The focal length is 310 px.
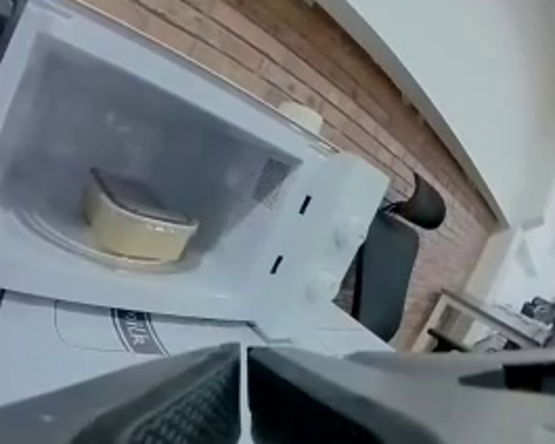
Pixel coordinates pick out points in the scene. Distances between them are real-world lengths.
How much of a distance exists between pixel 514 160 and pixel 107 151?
2.369 m

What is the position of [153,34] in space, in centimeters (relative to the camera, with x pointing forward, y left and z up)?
(57.4, 25.8, 40.3)

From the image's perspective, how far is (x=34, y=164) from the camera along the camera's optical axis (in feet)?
1.267

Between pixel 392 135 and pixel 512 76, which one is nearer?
pixel 392 135

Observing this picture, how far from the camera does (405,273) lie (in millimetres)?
1389

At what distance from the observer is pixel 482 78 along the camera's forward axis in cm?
123.8

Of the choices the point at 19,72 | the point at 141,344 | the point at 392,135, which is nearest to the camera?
the point at 19,72

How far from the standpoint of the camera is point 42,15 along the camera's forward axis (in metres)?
0.155

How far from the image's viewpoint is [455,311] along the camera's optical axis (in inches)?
93.00

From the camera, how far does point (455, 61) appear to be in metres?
1.055

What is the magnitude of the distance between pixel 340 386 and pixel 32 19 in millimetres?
267

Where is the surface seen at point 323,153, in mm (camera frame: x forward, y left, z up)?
(358, -54, 77)

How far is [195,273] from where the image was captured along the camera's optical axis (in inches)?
14.21

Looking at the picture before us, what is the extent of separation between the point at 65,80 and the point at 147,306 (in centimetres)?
35.4

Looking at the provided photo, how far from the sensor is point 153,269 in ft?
1.041

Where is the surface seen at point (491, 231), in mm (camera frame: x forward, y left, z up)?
(2560, -1862, -108)

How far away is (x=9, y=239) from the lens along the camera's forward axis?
0.709 ft

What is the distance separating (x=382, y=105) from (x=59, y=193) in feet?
3.500

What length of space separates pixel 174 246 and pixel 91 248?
92 mm

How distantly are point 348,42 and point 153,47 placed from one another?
0.869 m

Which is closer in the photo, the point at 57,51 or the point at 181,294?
the point at 57,51

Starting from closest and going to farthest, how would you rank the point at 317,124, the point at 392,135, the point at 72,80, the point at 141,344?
1. the point at 141,344
2. the point at 72,80
3. the point at 317,124
4. the point at 392,135

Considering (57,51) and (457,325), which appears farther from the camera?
(457,325)
